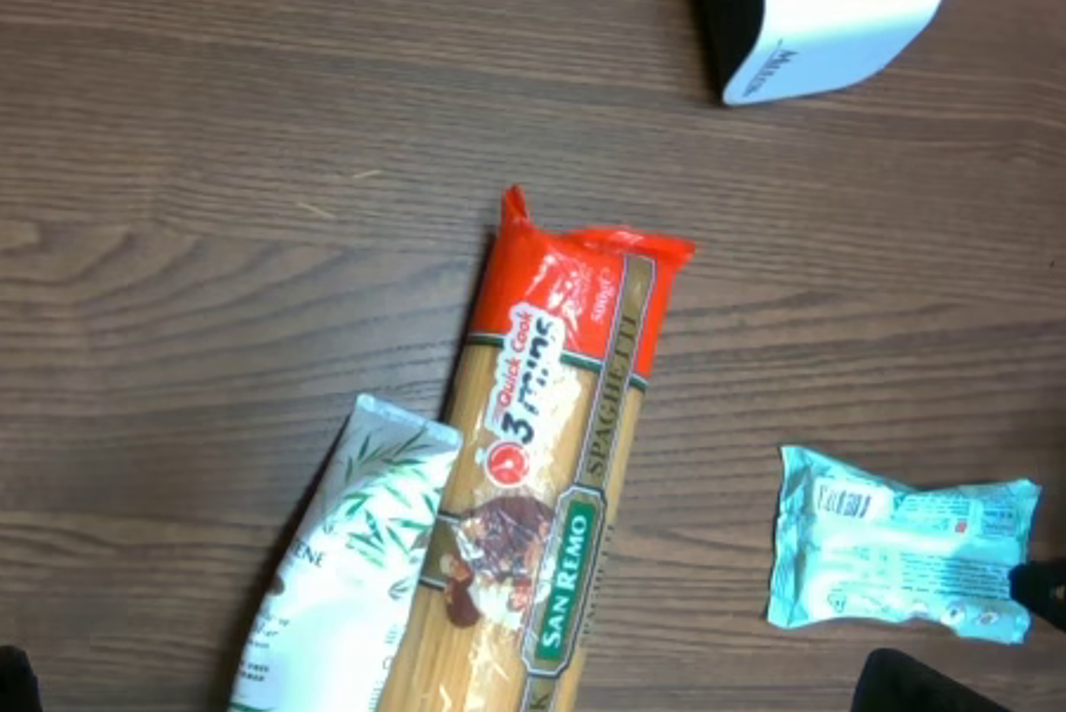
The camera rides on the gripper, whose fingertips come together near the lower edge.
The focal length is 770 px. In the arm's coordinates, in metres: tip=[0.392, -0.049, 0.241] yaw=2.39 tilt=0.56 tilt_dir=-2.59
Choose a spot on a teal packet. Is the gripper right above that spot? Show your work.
Teal packet: at (899, 552)
Going straight down, the gripper lands at: (342, 550)
Offset right in the picture ~ 0.255 m
Offset up in the picture ~ -0.004 m
Picture right, in the arm's axes = (cos(yaw), sin(yaw)) = (cos(2.39), sin(2.39)) = (-0.731, 0.683)
Picture up, in the arm's axes = (-sin(yaw), cos(yaw)) = (-0.683, -0.731)
Move = offset right * picture right + offset up * picture up = 0.255 * (-0.731, 0.683) + (-0.004) * (-0.683, -0.731) = (-0.184, 0.177) m
New position = tip + move = (0.392, -0.049) + (-0.184, 0.177) = (0.208, 0.128) m
Distance to move = sqrt((-0.184)**2 + 0.177**2) = 0.255 m
Lined up (within 0.02 m)? 0.255 >= 0.02, so no
